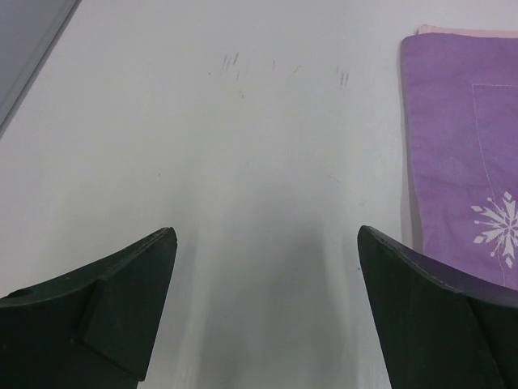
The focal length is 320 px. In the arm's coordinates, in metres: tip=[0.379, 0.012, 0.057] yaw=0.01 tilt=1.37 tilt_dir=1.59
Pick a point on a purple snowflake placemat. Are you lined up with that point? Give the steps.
Purple snowflake placemat: at (459, 79)
Spot straight below the gripper: (269, 260)
Gap right in the image ≈ 0.142 m
Gap up in the image ≈ 0.133 m
Image right, in the arm's axes = (cos(yaw), sin(yaw)) = (cos(0.01), sin(0.01)) = (1.000, 0.010)
Image up, in the arm's axes = (-sin(yaw), cos(yaw)) = (-0.010, 1.000)
Move = gap right · image right + gap up · image up = 0.142 · (1.000, 0.010) + 0.133 · (-0.010, 1.000) = (0.141, 0.134) m
Goal = tip + move = (0.379, 0.012) + (0.141, 0.134) = (0.520, 0.146) m
Length of the move = √(0.141² + 0.134²) = 0.195 m
Lined up (within 0.02 m)? 0.195 ≥ 0.02, so no
